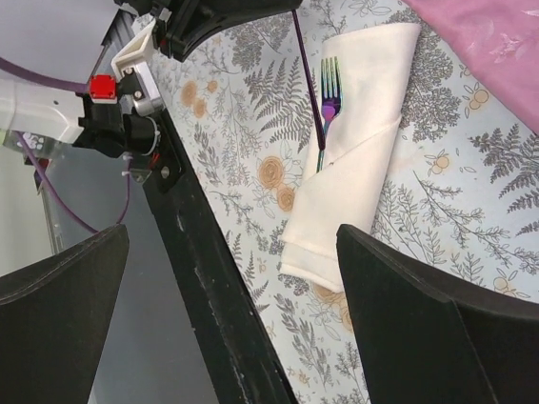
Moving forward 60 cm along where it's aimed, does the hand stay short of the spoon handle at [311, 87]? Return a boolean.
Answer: false
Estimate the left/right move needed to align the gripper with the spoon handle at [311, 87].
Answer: right by 8.7 cm
